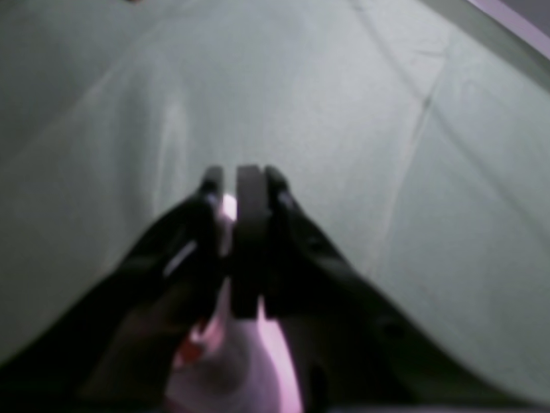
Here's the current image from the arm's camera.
### Which is farther away in this picture, the surface at column 369, row 214 or the surface at column 86, row 229?
From the camera's viewpoint, the farther of the surface at column 369, row 214 and the surface at column 86, row 229 is the surface at column 369, row 214.

### Which is farther away in this picture, the surface at column 438, row 192 or the surface at column 63, row 74?
From the camera's viewpoint, the farther of the surface at column 438, row 192 and the surface at column 63, row 74 is the surface at column 438, row 192.

### Based on this photo, what's the distance between the surface at column 276, row 66 and the surface at column 86, row 229 (inches)?
As the crow flies, the surface at column 276, row 66 to the surface at column 86, row 229 is 8.6 inches.

### The surface at column 63, row 74 to the surface at column 454, row 178, how far (inches)?
The real-world distance between the surface at column 63, row 74 and the surface at column 454, row 178 is approximately 12.9 inches.

### How far from the camera would you say the surface at column 276, row 66 is (inches)?
The range from the camera to the surface at column 276, row 66 is 12.9 inches.

### Please verify whether the lens is less than 31 inches from the surface at column 454, row 178. True or false?
true

### What's the depth to the surface at column 478, row 226 (inches)?
The surface at column 478, row 226 lies at roughly 12.5 inches from the camera.

### Quick check: how far is the surface at column 438, row 192 from the surface at column 478, row 226 (inches)?
The direct distance between the surface at column 438, row 192 and the surface at column 478, row 226 works out to 1.7 inches.

